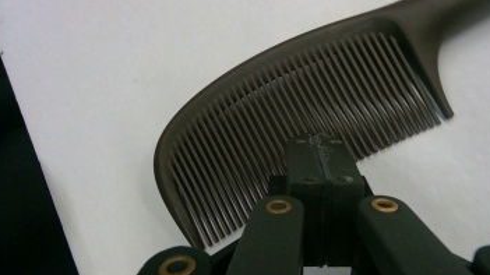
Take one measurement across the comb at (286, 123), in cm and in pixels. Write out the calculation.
Real size ~ 11.4 cm
Edge pixels: (161, 194), (438, 38)
Size in the image = sqrt((438 - 161)**2 + (194 - 38)**2) = 318 px
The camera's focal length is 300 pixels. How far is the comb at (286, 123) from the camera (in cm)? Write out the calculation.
Distance = focal length * real size / size in the image = 300 * 11.4 / 318 = 10.8 cm
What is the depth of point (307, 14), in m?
0.126
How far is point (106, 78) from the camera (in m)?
0.140
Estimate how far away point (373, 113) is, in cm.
9.9
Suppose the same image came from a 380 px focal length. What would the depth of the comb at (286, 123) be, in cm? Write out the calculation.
Distance = focal length * real size / size in the image = 380 * 11.4 / 318 = 13.6 cm
